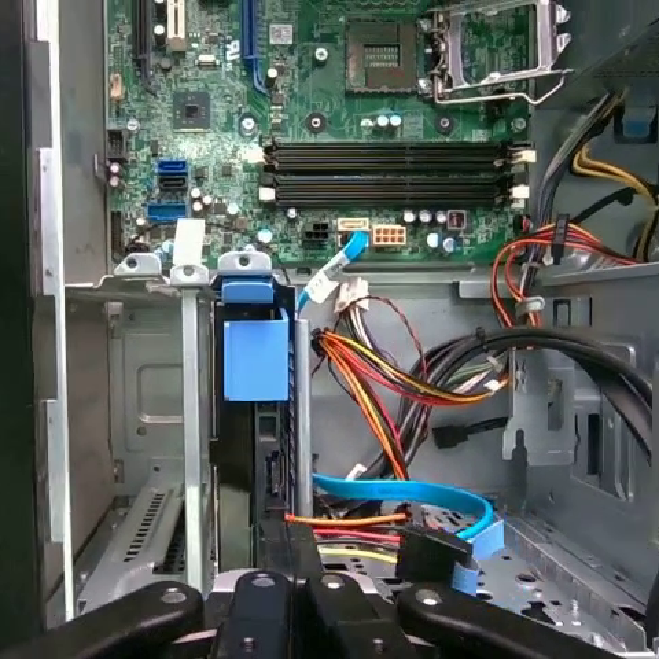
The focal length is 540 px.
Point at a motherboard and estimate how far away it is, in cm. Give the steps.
Location: (280, 122)
Edge pixels: (107, 133), (526, 133)
Apparent span = 526 - 107 = 419 px
Actual span ≈ 24.2 cm
Distance from the camera = focal length * actual span / apparent span = 540 * 24.2 / 419 = 31.2 cm
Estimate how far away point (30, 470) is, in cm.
16.1
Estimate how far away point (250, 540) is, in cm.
18.2
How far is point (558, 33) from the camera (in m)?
0.290
